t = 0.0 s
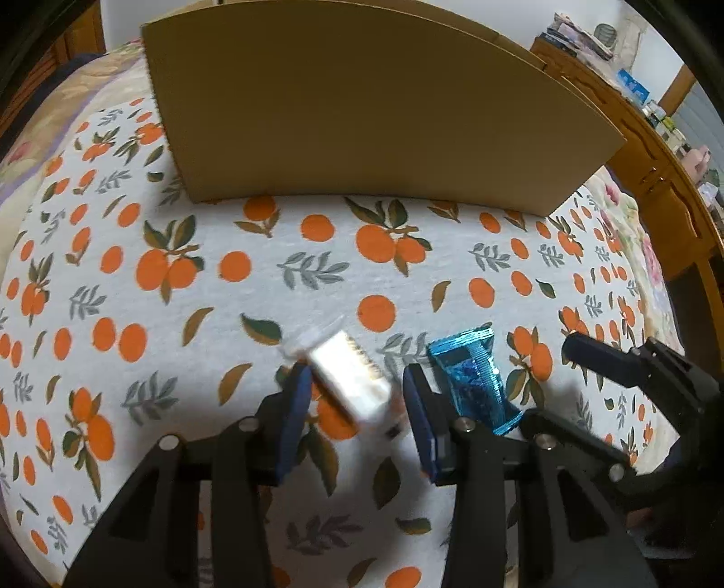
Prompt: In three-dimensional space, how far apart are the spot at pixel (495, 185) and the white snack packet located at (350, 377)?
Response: Taking depth into account, the spot at pixel (495, 185) and the white snack packet located at (350, 377) are 0.168 m apart.

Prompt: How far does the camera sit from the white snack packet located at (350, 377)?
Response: The estimated depth of the white snack packet located at (350, 377) from the camera is 0.117 m.

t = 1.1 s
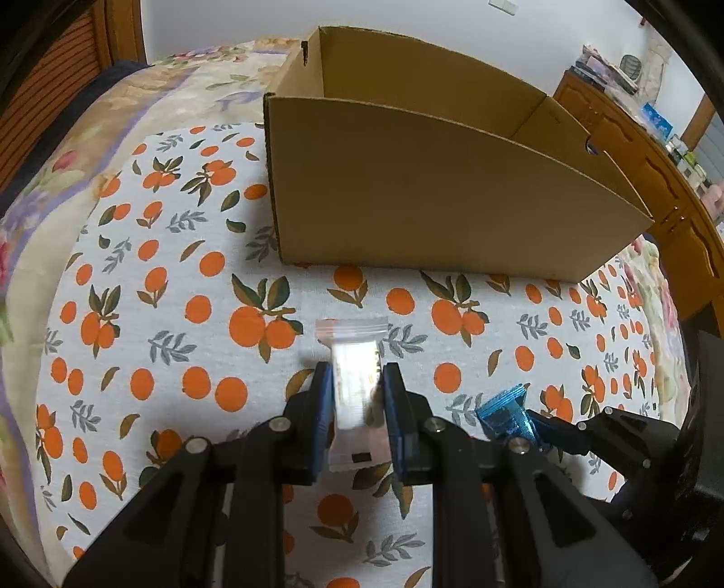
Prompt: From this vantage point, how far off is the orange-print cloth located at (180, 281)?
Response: The orange-print cloth located at (180, 281) appears at a camera distance of 0.171 m.

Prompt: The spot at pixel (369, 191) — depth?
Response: The spot at pixel (369, 191) sits 0.130 m from the camera.

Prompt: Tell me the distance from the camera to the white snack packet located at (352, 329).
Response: Looking through the camera, the white snack packet located at (352, 329) is about 0.131 m away.

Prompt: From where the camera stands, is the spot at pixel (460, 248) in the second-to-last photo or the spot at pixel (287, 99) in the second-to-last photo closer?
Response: Depth-wise, of the spot at pixel (460, 248) in the second-to-last photo and the spot at pixel (287, 99) in the second-to-last photo, the nearer is the spot at pixel (287, 99) in the second-to-last photo.

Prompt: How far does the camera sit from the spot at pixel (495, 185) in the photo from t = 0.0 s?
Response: From the lens, the spot at pixel (495, 185) in the photo from t = 0.0 s is about 0.175 m away.

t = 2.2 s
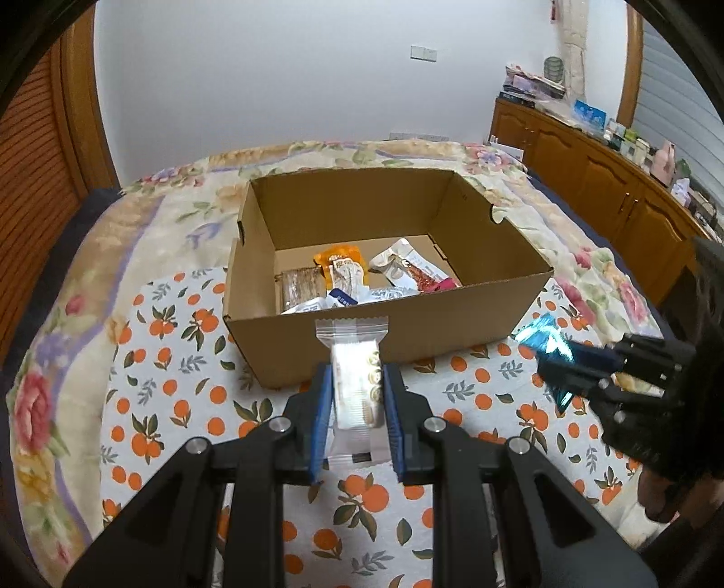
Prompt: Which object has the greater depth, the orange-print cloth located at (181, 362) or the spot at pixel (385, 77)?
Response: Looking at the orange-print cloth located at (181, 362) and the spot at pixel (385, 77), the one further back is the spot at pixel (385, 77).

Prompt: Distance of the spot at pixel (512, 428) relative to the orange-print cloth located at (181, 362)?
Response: Measured point to point, the orange-print cloth located at (181, 362) and the spot at pixel (512, 428) are 0.387 m apart.

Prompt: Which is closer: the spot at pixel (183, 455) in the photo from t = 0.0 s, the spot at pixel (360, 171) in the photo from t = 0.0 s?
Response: The spot at pixel (183, 455) in the photo from t = 0.0 s and the spot at pixel (360, 171) in the photo from t = 0.0 s differ in depth, and the closer of them is the spot at pixel (183, 455) in the photo from t = 0.0 s.

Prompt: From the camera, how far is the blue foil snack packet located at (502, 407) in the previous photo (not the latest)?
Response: The depth of the blue foil snack packet located at (502, 407) in the previous photo (not the latest) is 0.159 m.

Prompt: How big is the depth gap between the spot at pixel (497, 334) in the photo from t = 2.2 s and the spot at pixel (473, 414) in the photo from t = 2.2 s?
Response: The distance from the camera to the spot at pixel (497, 334) in the photo from t = 2.2 s exceeds that to the spot at pixel (473, 414) in the photo from t = 2.2 s by 0.046 m.

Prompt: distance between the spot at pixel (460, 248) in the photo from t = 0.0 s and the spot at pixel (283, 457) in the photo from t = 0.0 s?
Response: Measured point to point, the spot at pixel (460, 248) in the photo from t = 0.0 s and the spot at pixel (283, 457) in the photo from t = 0.0 s are 0.163 m apart.

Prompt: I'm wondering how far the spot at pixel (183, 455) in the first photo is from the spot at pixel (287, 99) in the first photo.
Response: Between the spot at pixel (287, 99) in the first photo and the spot at pixel (183, 455) in the first photo, the distance is 0.143 m.

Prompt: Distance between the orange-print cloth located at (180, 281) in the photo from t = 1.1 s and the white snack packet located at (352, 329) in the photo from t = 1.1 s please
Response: The Euclidean distance from the orange-print cloth located at (180, 281) in the photo from t = 1.1 s to the white snack packet located at (352, 329) in the photo from t = 1.1 s measures 0.135 m.

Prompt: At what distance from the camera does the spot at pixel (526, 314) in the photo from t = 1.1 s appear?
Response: The depth of the spot at pixel (526, 314) in the photo from t = 1.1 s is 0.209 m.

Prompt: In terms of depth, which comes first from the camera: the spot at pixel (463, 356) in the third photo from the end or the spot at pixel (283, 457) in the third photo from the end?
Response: Between the spot at pixel (463, 356) in the third photo from the end and the spot at pixel (283, 457) in the third photo from the end, the lens is nearest to the spot at pixel (283, 457) in the third photo from the end.

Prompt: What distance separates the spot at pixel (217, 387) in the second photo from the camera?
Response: Along the camera's viewing axis, the spot at pixel (217, 387) in the second photo is 0.146 m out.

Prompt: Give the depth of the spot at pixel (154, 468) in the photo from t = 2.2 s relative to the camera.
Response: The range from the camera to the spot at pixel (154, 468) in the photo from t = 2.2 s is 0.188 m.

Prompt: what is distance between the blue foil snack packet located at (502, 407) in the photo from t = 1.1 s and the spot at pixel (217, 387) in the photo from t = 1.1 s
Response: Measured in 3D, the distance from the blue foil snack packet located at (502, 407) in the photo from t = 1.1 s to the spot at pixel (217, 387) in the photo from t = 1.1 s is 0.182 m.

